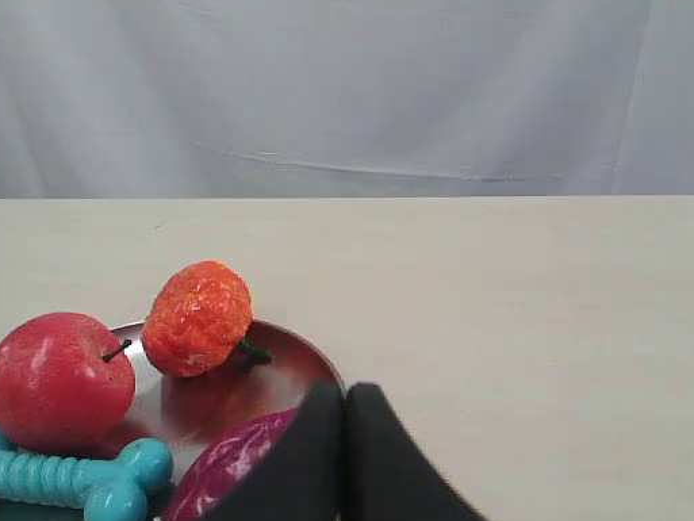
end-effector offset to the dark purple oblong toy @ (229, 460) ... Left by 5 centimetres, down by 14 centimetres, forward by 18 centimetres
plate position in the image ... (202, 402)
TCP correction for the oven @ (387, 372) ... Can't see any oven
